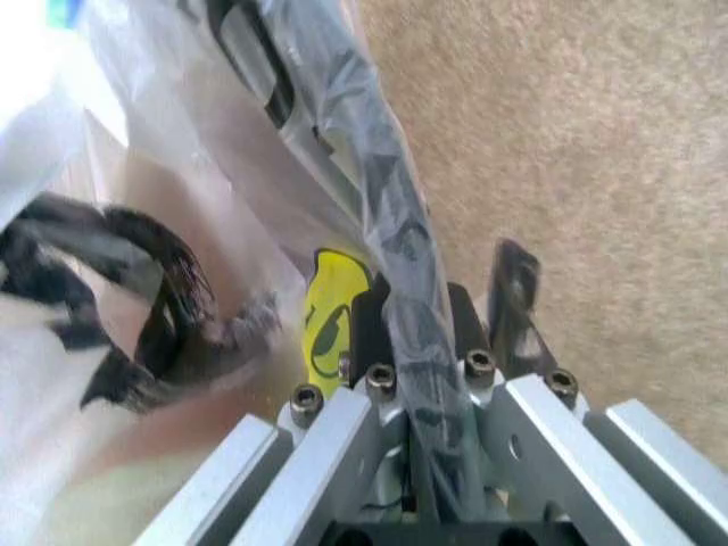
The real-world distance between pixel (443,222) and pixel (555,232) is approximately 9.3 centimetres.
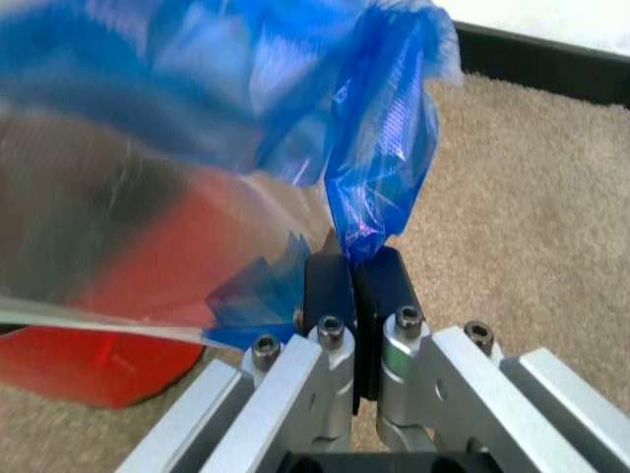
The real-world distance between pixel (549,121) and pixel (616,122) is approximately 8.9 centimetres.
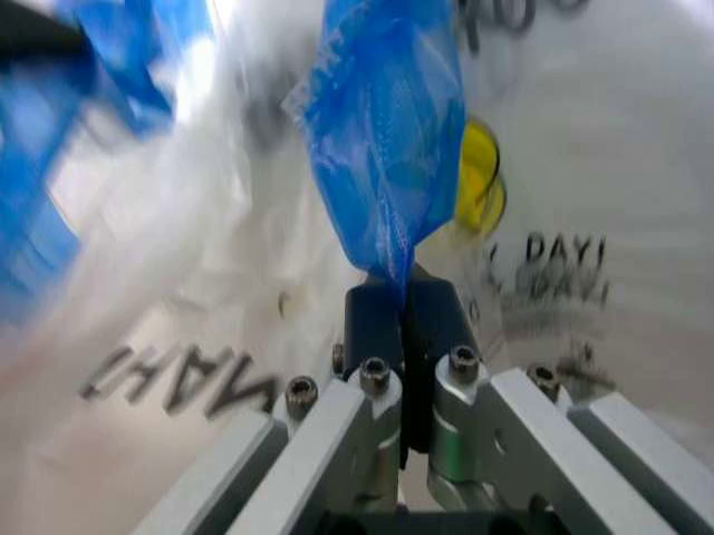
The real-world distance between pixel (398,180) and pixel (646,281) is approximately 16.6 centimetres.
